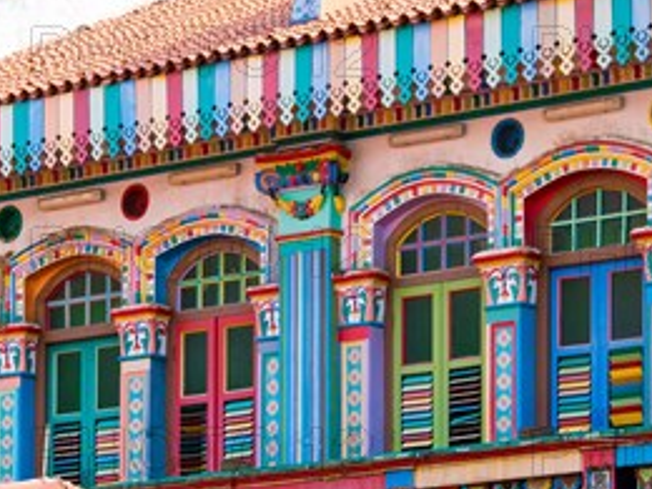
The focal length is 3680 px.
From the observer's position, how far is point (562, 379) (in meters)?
25.0

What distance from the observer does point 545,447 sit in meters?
24.1

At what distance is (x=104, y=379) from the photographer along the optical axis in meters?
27.6

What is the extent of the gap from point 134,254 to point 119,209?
42cm

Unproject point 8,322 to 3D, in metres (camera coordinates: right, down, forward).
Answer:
(-2.40, 0.59, 27.83)

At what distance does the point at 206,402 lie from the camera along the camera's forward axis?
2691 cm

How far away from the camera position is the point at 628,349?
81.1 ft

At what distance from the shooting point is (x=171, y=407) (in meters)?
27.1

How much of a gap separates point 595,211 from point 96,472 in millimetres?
4561

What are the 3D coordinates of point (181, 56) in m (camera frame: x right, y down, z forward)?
(-1.05, -1.37, 26.74)

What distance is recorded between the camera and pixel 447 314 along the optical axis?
84.4 feet

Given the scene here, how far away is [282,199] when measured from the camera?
26.5 m

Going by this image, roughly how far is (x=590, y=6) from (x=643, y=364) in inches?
95.2

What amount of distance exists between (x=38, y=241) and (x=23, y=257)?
6.5 inches

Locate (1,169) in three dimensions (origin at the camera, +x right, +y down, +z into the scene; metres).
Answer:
(-2.44, -0.57, 27.64)

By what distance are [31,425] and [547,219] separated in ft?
15.3

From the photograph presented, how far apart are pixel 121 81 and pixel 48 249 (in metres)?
1.57

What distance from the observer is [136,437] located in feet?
88.5
